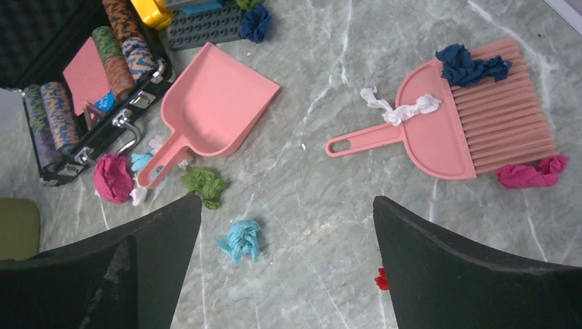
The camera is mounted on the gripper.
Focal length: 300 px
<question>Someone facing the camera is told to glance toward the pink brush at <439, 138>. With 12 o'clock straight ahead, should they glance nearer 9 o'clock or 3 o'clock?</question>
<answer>9 o'clock</answer>
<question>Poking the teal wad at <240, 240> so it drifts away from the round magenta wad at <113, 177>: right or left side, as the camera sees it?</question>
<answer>Left</answer>
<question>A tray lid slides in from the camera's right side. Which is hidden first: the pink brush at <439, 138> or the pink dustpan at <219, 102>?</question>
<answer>The pink brush</answer>
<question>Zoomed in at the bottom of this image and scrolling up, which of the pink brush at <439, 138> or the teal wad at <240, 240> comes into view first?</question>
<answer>The teal wad</answer>
